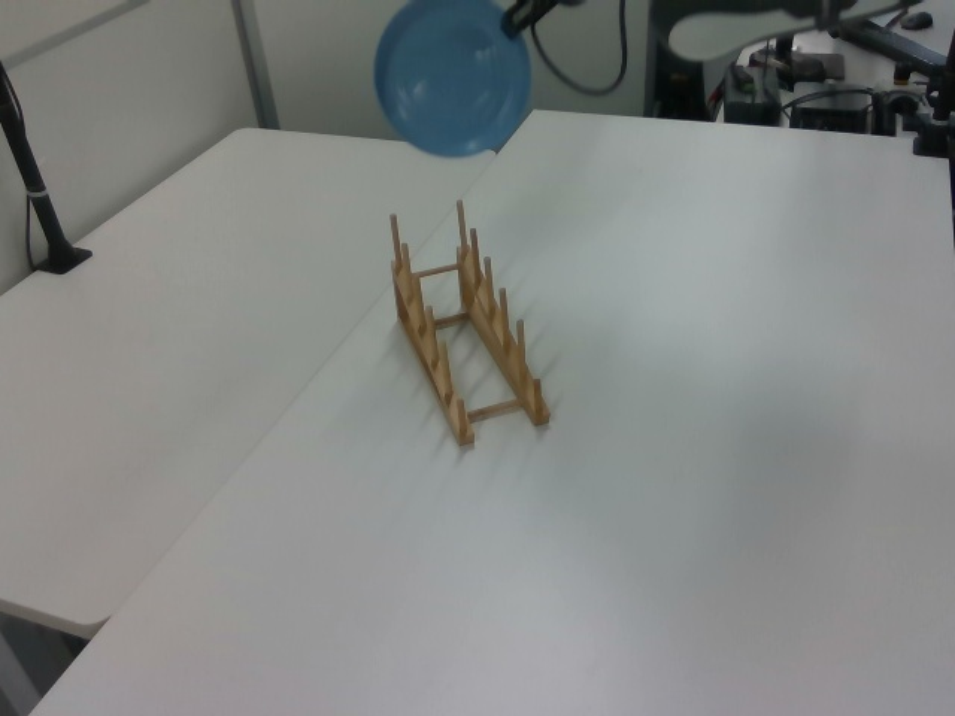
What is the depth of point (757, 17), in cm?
85.8
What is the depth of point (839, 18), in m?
0.85
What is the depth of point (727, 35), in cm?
87.5
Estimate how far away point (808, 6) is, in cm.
84.1
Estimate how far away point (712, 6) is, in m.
0.86
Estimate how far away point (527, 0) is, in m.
1.03
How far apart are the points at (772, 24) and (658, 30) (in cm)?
10.8
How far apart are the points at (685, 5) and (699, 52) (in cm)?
5.4
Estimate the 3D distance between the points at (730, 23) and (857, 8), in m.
0.11
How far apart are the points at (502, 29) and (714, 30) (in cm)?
33.3
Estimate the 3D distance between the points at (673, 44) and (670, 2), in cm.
4.2
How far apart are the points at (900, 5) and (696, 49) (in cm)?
18.4
